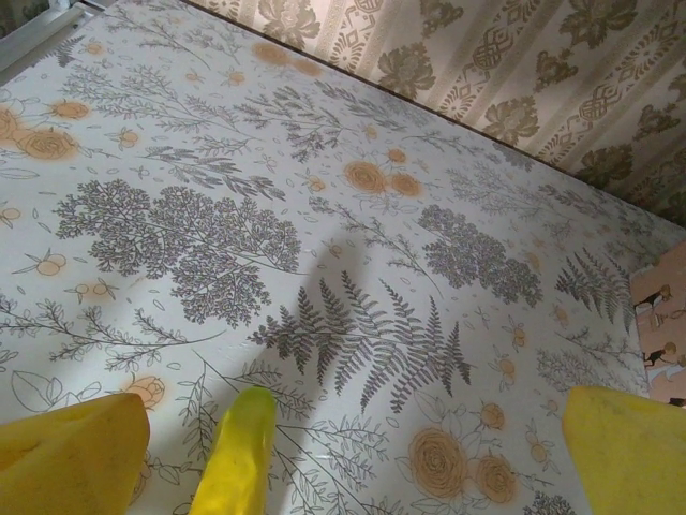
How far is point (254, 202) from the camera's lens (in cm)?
31.9

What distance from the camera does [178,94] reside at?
35.7 cm

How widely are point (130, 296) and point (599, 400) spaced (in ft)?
0.792

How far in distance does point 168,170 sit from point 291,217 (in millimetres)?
96

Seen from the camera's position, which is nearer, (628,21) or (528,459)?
(528,459)

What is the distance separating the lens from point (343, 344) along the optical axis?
0.909 feet

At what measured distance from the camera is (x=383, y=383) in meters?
0.272

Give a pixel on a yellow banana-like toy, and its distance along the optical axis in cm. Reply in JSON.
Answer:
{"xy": [241, 452], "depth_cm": 16.6}

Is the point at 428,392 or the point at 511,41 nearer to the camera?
the point at 428,392

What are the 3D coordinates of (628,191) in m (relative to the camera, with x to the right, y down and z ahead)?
(0.376, -0.089, 0.552)

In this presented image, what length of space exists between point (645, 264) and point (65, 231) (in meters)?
0.558

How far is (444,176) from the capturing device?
1.406 feet

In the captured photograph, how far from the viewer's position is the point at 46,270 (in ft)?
0.774

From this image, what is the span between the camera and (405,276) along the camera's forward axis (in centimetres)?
33.2

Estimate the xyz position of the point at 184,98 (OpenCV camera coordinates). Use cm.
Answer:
(-13.9, -13.8, 35.7)

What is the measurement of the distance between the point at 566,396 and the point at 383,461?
0.168 metres

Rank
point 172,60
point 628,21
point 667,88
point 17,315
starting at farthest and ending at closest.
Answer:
point 667,88 → point 628,21 → point 172,60 → point 17,315

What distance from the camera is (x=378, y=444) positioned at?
0.813 ft
